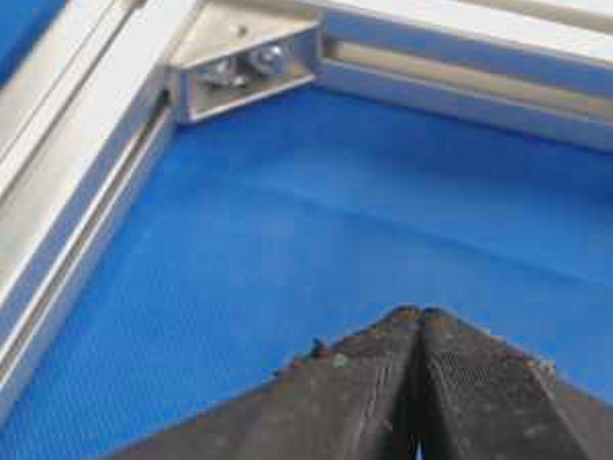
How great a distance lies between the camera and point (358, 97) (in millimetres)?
348

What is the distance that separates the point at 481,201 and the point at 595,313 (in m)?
0.044

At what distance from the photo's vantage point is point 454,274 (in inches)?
11.97

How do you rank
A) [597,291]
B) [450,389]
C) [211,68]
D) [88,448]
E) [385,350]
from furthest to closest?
[211,68]
[597,291]
[88,448]
[385,350]
[450,389]

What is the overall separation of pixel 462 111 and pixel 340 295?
0.224ft

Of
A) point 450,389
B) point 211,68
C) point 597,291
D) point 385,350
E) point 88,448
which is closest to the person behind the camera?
point 450,389

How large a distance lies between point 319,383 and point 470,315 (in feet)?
0.612

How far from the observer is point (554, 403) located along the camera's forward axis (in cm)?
10.4

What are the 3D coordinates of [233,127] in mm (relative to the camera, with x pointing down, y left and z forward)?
(-26, 19, 340)

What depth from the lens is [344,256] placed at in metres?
0.308

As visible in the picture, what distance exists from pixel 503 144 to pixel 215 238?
0.080 meters

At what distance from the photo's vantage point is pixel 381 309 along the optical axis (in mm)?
296

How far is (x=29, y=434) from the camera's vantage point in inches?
10.76

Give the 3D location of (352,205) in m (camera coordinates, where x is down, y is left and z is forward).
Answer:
(-0.006, -0.011, 0.320)

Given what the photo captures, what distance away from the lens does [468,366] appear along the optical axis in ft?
0.400

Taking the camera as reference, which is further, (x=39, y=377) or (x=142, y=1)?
(x=142, y=1)

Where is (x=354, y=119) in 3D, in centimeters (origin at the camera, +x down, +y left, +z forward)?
(-2.9, -1.3, 34.2)

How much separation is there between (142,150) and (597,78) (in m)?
0.115

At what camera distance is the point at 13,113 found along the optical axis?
312 mm

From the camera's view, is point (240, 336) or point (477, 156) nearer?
point (240, 336)

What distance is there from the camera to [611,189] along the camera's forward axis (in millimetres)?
325

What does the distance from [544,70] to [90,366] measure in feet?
0.444
